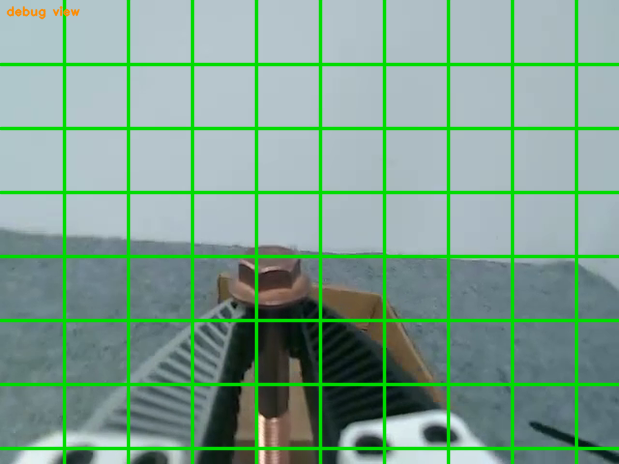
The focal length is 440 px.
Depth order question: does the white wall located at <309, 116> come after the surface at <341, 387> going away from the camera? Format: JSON {"value": true}
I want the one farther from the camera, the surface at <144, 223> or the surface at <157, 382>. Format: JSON {"value": "surface at <144, 223>"}
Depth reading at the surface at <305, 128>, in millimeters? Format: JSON {"value_mm": 596}
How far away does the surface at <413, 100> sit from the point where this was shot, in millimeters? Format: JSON {"value_mm": 609}
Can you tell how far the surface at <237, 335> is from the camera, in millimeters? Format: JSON {"value_mm": 103}
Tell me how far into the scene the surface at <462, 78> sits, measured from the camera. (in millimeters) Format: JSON {"value_mm": 607}
